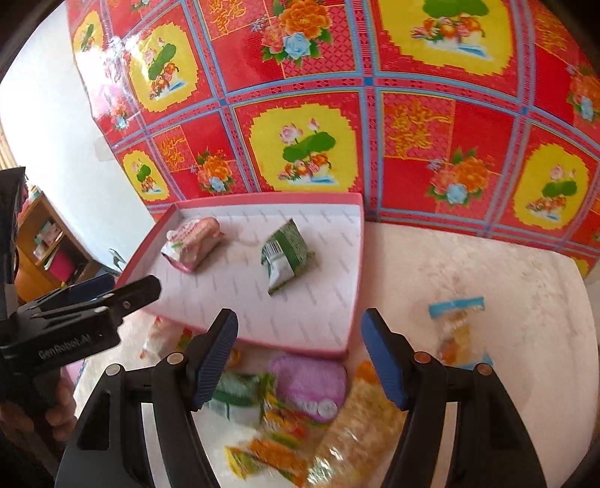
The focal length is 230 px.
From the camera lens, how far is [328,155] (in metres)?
0.217

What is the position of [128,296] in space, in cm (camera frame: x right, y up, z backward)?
(-10.9, -2.8, -11.4)

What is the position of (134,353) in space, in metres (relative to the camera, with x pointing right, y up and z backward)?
(-0.187, -0.113, -0.189)

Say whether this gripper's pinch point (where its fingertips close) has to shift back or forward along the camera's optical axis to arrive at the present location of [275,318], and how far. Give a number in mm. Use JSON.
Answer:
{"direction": "forward", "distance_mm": 67}

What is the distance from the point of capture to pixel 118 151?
28.5 cm

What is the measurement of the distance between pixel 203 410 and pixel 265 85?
0.960ft

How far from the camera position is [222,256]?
259mm

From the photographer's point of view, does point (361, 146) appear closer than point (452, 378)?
No

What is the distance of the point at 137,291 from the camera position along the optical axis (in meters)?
0.123

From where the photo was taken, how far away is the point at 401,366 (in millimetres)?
67

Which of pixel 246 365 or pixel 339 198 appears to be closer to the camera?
pixel 246 365

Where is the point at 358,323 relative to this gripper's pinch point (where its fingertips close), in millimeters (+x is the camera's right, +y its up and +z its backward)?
(46, -23, -52)

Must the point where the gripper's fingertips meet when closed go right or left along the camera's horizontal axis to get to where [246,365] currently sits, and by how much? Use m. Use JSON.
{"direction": "left", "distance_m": 0.046}

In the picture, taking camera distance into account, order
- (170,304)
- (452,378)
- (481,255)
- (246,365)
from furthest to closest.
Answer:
(170,304) > (481,255) > (246,365) > (452,378)

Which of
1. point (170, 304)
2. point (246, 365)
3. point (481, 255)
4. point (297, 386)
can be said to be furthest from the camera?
point (170, 304)

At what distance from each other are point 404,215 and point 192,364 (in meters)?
0.246

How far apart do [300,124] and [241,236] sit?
14.8cm

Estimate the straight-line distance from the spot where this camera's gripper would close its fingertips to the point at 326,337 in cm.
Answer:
6.0

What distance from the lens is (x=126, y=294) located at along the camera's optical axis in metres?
0.112

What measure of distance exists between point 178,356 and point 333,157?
21.3 centimetres

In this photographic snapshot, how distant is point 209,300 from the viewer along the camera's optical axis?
222mm

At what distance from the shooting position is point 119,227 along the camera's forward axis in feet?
1.816

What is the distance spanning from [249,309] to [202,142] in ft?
0.669

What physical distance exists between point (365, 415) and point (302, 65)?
0.266 m

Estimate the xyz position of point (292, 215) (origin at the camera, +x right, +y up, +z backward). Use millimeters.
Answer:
(-11, 45, -283)

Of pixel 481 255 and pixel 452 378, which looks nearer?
pixel 452 378

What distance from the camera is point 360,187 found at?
233 millimetres
